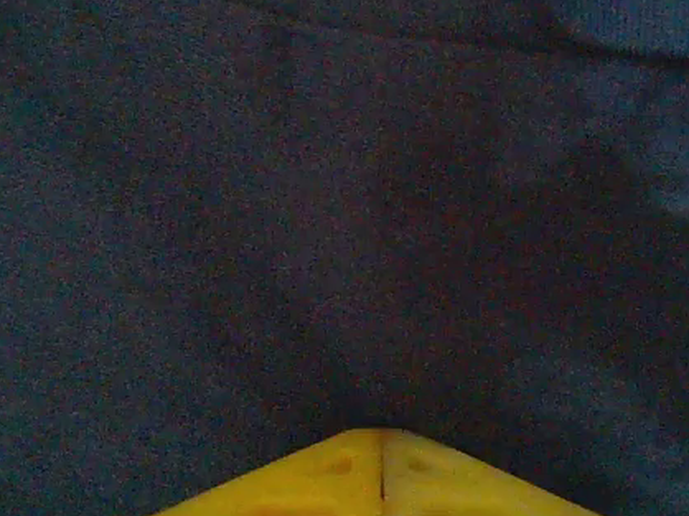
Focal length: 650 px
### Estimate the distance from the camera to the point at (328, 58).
The point at (328, 58) sits 8.0 cm from the camera.

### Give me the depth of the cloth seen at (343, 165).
Relative to the camera, the cloth seen at (343, 165) sits at a depth of 8.3 cm.

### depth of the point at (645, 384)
Judging by eye, the point at (645, 384) is 8.7 cm from the camera.

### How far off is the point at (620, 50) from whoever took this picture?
The point at (620, 50) has a depth from the camera of 7.7 cm.

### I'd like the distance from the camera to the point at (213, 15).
The distance between the lens and the point at (213, 15) is 8.0 cm.

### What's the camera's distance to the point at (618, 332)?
In camera coordinates, the point at (618, 332) has a depth of 8.6 cm.

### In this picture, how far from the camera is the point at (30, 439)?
The picture puts the point at (30, 439) at a depth of 9.7 cm.

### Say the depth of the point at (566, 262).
Looking through the camera, the point at (566, 262) is about 8.4 cm away.

